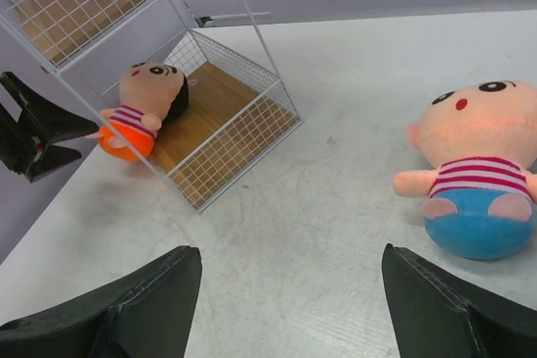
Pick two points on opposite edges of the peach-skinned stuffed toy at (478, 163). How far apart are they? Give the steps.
Real span ≈ 15.7 cm
Edge pixels: (477, 85), (481, 257)
Apparent span = √((481 − 477)² + (257 − 85)²) = 172 px
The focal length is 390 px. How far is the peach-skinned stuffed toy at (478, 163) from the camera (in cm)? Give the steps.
Distance from the camera = focal length × real span ÷ apparent span = 390 × 15.7 ÷ 172 = 35.6 cm
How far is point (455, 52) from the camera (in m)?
0.513
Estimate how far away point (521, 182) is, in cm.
31.3
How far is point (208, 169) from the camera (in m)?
0.552
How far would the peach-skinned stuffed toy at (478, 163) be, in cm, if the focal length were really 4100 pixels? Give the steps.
Distance from the camera = focal length × real span ÷ apparent span = 4100 × 15.7 ÷ 172 = 374.2 cm
